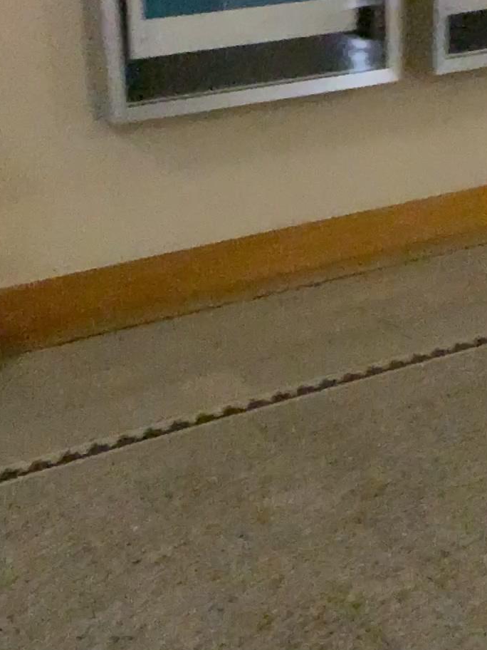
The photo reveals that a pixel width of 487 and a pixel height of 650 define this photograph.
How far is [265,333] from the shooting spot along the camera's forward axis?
3.74 metres

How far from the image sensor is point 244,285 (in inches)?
158

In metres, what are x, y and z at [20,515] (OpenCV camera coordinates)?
(-0.54, 0.46, 2.78)

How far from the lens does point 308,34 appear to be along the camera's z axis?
12.4 feet

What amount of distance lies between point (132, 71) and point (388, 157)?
44.1 inches

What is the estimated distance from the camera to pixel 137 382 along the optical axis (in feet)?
11.3

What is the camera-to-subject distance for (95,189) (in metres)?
3.67

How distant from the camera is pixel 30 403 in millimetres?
3335

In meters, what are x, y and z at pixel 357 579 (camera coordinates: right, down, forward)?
(0.24, 0.54, 2.47)

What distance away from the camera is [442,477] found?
2.84 meters

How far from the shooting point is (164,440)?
309 centimetres

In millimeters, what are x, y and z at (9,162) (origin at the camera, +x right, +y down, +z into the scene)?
(-734, -507, 3500)

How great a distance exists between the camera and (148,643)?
231cm
